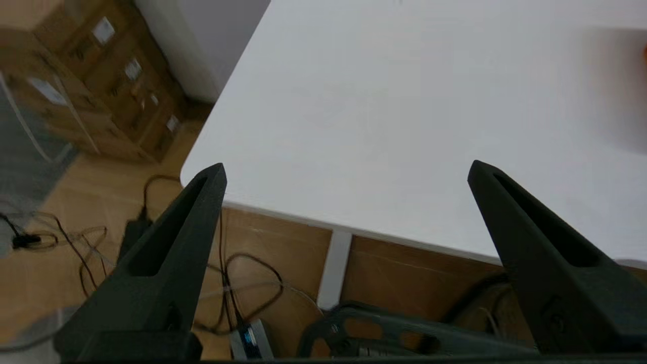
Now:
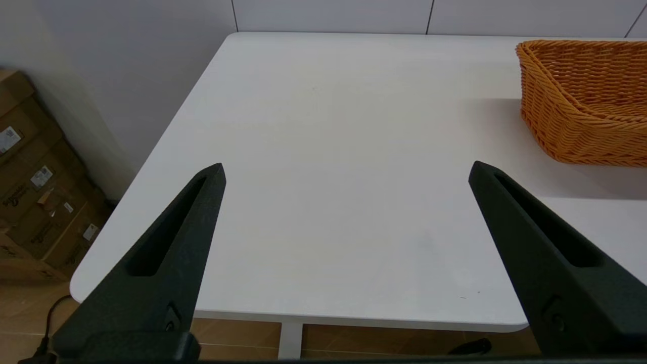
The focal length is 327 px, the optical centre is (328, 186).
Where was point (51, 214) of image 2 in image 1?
[142, 104]
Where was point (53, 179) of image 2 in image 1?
[142, 72]
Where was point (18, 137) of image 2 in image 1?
[112, 30]
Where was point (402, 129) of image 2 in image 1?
[490, 60]
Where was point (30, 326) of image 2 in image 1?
[132, 196]
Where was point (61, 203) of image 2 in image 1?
[149, 95]
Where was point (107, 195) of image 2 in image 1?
[185, 90]
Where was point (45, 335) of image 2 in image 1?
[144, 205]
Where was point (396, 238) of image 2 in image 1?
[461, 178]
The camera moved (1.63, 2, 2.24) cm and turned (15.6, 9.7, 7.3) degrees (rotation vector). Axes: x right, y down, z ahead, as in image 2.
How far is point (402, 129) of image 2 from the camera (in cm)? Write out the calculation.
In image 1: (490, 60)
Lens distortion: small
Without the rotation = (490, 60) rotated by (-15.6, -9.7, -7.3) degrees = (408, 145)
Disparity in y = 145 - 129 = 16 px
Pixels from centre = 145 - 186 = -41 px
Depth = (focal length × move down - pixels from centre × move ahead) / disparity = (327 × 2 - (-41) × 2.24) / 16 = (654 - (-91.84)) / 16 = 745.84 / 16 = 46.6 cm
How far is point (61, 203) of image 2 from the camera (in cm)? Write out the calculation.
In image 1: (149, 95)
Lens distortion: small
Without the rotation = (149, 95) rotated by (-15.6, -9.7, -7.3) degrees = (70, 210)
Disparity in x = 70 - 61 = 9 px, too small to triangulate
Depth ≈ 104.0 cm
